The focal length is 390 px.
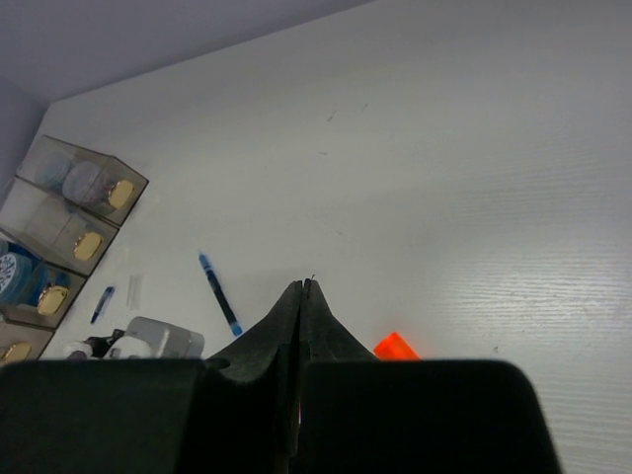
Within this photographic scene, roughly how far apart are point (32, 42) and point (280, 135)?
1.726 ft

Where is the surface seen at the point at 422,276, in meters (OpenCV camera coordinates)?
(0.093, 0.032, 0.347)

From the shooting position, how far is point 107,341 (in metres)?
0.204

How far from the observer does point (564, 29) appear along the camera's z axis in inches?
15.47

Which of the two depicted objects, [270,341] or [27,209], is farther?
[27,209]

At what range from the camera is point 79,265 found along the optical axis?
0.512 meters

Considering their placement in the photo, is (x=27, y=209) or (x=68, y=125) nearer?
(x=27, y=209)

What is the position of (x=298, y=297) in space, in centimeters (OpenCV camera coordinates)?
(-0.6, 1.9, 12.5)

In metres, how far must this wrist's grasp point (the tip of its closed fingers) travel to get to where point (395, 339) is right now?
0.196

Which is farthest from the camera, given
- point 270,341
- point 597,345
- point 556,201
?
point 556,201

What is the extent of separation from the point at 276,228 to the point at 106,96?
0.518 metres

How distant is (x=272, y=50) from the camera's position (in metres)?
0.574

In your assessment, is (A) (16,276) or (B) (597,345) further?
(A) (16,276)

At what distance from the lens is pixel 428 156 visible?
0.395 metres

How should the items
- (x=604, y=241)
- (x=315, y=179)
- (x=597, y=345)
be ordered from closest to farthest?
(x=597, y=345)
(x=604, y=241)
(x=315, y=179)

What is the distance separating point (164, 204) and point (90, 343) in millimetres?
358

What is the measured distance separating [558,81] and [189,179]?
44.2 centimetres

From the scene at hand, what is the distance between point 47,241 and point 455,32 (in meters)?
0.648

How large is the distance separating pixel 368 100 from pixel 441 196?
16.1 cm

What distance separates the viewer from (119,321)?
0.472 m

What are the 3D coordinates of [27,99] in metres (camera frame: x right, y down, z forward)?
(-0.594, -0.287, 0.787)

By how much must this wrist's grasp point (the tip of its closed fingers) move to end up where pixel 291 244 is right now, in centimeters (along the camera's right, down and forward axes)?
(-2.3, -1.4, 26.8)

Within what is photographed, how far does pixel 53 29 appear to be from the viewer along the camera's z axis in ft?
2.096

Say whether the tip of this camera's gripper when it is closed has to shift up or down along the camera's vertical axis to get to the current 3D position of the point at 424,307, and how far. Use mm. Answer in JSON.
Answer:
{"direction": "down", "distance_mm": 39}

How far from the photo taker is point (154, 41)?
2.106ft

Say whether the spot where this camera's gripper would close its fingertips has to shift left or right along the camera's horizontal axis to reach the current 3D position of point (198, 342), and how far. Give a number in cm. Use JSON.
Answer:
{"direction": "left", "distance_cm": 5.8}

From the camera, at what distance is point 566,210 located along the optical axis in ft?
1.054
